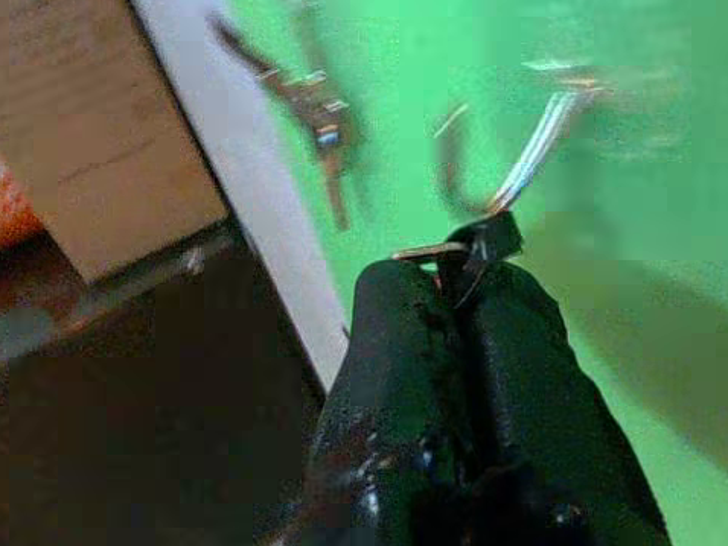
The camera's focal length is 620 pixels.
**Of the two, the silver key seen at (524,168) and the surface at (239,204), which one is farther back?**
The surface at (239,204)

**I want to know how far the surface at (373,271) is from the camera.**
Roughly 86 mm

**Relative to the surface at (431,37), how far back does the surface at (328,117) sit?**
Roughly 45 mm

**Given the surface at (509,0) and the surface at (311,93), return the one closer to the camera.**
The surface at (509,0)

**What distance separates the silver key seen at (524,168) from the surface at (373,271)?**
Roughly 30 mm

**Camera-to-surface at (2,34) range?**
Roughly 488 mm

